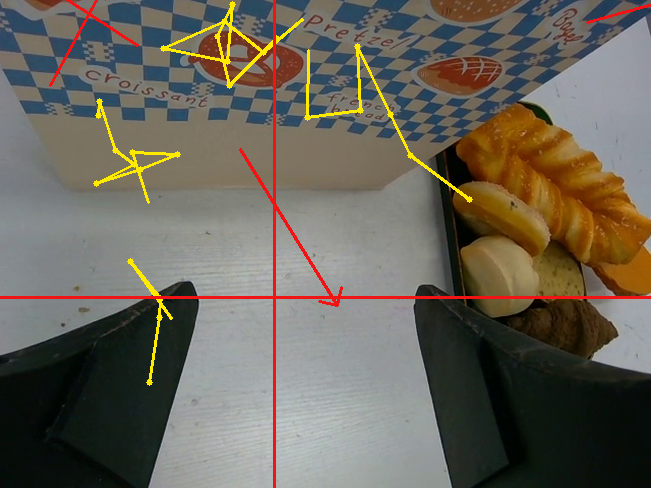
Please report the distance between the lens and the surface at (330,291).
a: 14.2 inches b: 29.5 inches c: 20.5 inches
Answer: a
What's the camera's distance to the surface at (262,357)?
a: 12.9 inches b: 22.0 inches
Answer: a
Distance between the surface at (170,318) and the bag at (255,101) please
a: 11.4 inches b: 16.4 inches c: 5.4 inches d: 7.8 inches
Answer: c
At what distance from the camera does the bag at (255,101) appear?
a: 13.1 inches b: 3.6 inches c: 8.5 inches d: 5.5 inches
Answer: c
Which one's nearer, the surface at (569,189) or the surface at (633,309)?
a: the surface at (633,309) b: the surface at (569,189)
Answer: b
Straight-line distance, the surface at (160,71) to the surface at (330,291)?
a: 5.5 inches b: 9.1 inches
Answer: b
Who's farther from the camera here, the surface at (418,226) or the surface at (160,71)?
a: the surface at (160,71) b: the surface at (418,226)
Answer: b
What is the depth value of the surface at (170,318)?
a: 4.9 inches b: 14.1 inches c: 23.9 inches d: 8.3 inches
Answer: a
